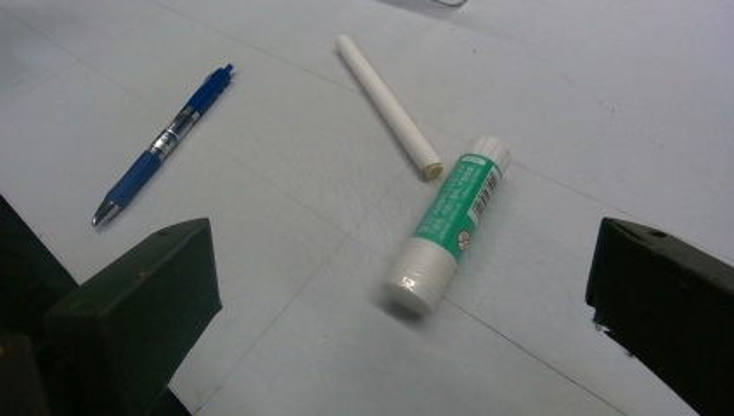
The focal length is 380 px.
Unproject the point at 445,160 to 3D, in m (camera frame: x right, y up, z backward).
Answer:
(0.047, 0.028, -0.224)

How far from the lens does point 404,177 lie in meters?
0.221

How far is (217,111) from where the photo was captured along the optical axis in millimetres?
270

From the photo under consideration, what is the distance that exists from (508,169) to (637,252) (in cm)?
14.7

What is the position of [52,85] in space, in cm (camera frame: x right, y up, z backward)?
(-25.9, 10.0, -30.8)

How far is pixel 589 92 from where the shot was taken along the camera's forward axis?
24.3cm

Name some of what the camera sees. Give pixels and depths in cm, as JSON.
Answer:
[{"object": "white stick", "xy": [390, 108], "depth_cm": 24.1}, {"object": "glue stick", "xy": [449, 222], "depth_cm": 17.3}]

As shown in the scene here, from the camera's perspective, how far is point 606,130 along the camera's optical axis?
224 mm

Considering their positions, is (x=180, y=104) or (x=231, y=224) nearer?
(x=231, y=224)

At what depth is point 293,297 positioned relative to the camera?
188 mm

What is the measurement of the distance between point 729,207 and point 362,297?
191 mm

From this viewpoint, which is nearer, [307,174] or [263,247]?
[263,247]

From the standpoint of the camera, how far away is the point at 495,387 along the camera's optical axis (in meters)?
0.156

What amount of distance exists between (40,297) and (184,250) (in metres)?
0.198

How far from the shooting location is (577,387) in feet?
0.501

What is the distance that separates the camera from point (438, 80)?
0.865 feet

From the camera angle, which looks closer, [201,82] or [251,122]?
[251,122]

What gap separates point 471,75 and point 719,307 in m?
0.230
